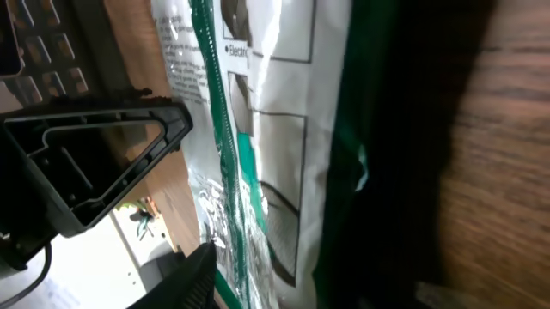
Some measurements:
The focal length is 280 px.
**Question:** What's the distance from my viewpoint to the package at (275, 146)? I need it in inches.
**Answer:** 2.3in

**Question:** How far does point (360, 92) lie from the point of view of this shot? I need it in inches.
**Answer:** 2.0in

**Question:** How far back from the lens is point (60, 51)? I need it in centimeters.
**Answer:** 29.8cm

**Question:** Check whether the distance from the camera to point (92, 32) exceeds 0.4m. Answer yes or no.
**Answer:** No

